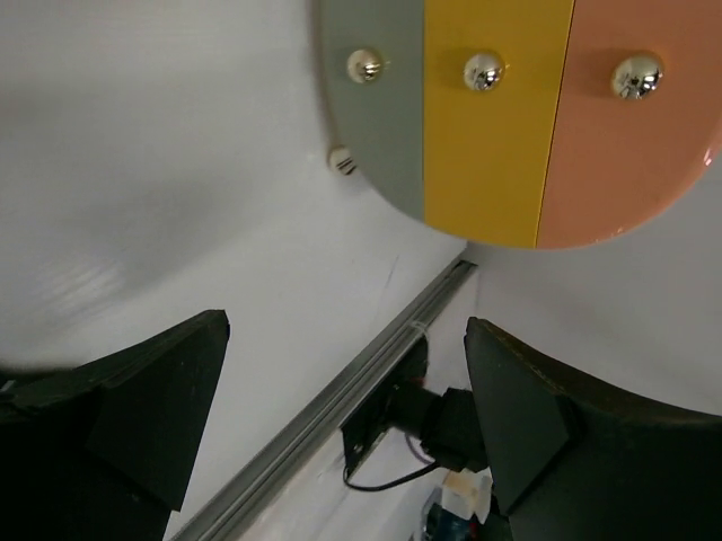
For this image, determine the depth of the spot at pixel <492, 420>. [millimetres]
118mm.
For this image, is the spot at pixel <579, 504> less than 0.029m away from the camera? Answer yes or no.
No.
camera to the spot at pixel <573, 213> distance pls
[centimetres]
25.8cm.
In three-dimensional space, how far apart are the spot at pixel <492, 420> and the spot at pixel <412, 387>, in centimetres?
46.4cm.
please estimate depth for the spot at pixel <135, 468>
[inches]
3.6in.
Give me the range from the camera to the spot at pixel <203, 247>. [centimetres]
28.2cm.
